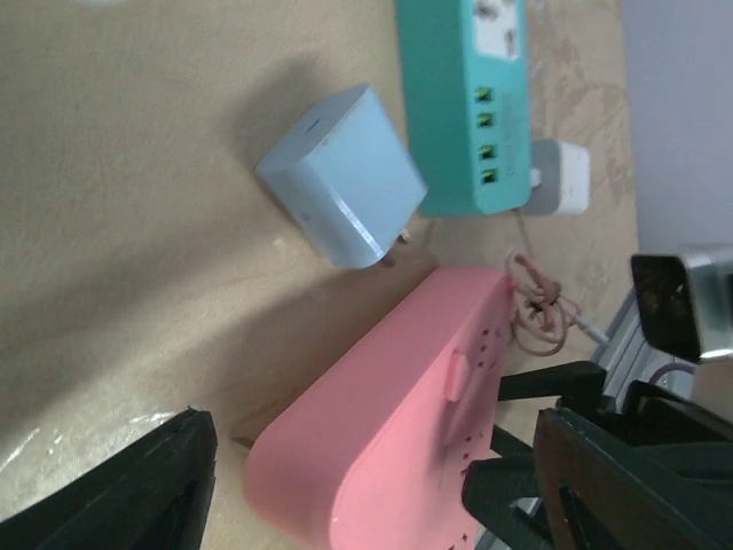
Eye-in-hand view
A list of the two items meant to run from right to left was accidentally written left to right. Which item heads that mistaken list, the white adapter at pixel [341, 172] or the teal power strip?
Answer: The white adapter
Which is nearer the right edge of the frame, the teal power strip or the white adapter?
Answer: The teal power strip
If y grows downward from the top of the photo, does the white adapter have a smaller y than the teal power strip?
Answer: No
